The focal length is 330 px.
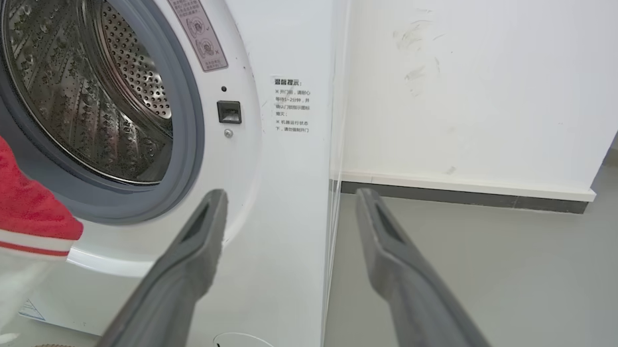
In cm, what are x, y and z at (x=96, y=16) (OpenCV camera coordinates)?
(-46.3, -34.3, 68.0)

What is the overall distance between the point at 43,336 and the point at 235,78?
68.9 cm

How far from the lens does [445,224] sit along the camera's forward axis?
908mm

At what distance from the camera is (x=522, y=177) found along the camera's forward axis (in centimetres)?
90.9

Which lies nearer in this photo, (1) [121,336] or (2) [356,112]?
(1) [121,336]

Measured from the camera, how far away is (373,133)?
0.93 meters

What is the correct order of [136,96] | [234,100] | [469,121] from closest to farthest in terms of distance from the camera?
[234,100] < [136,96] < [469,121]

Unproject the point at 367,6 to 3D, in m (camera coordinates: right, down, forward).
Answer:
(0.133, -0.383, 0.763)

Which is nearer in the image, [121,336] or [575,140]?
[121,336]

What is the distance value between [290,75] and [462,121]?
723 mm

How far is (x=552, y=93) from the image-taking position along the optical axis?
79.1 centimetres

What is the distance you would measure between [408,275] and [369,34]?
80.8cm

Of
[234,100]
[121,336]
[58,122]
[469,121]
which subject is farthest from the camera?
[469,121]

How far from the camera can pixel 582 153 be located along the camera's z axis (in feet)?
2.79

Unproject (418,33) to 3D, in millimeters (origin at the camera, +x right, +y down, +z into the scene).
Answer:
(250, -324, 778)

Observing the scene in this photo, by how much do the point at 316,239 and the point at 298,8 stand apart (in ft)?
0.74

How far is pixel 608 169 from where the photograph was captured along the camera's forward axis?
1137 mm

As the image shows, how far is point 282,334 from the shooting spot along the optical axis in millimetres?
467

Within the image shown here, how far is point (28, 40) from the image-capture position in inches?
21.08

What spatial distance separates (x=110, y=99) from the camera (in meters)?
0.72

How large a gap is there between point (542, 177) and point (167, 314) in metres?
1.05

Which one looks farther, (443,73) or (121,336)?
(443,73)

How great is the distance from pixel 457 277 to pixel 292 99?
2.163 ft
